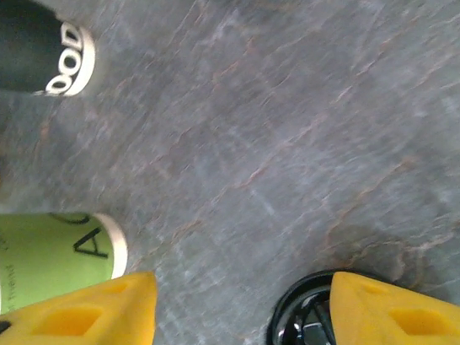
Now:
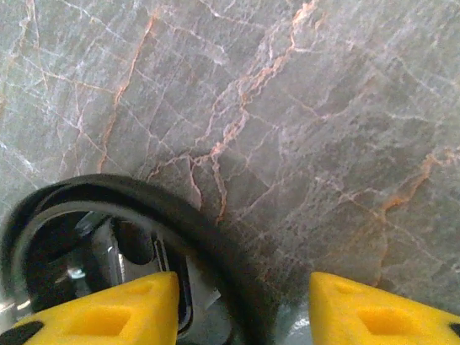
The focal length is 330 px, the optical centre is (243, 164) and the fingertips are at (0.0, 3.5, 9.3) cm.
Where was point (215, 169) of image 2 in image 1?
[418, 257]
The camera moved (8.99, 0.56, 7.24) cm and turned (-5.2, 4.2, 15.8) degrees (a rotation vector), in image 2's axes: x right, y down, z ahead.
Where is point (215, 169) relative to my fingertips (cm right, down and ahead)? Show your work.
In image 1: (418, 257)
Lens distortion: small
Without the rotation = (418, 257) rotated by (5.2, -4.2, -15.8) degrees = (400, 178)
Shift in x = 400 - 215 = 185 px
Pixels from centre = 400 - 243 = 157 px
Depth = (focal length * move right - pixels from centre * move ahead) / shift = (330 * 8.99 - 157 * 7.24) / 185 = (2966.7 - 1136.68) / 185 = 1830.02 / 185 = 9.9 cm
Right of the camera = (x - centre x) * depth / focal length = (215 - 243) * 9.9 / 330 = -0.8 cm
Down from the camera = (y - centre y) * depth / focal length = (169 - 164) * 9.9 / 330 = 0.1 cm
From the fingertips = (right, down, depth) - fingertips = (-0.8, 0.1, 9.9) - (0.0, 3.5, 9.3) = (-0.8, -3.4, 0.6) cm
Between the fingers? no
